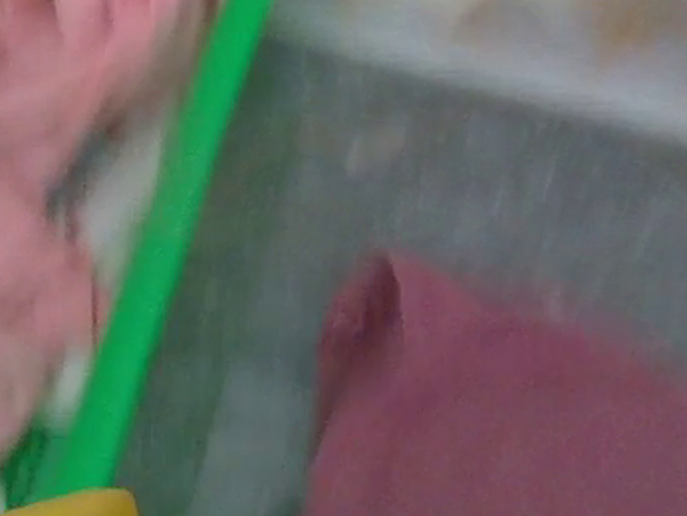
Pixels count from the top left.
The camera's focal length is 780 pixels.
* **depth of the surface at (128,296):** 9.9 inches
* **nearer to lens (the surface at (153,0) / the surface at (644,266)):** the surface at (153,0)
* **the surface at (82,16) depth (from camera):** 11.1 inches
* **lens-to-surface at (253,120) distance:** 14.9 inches
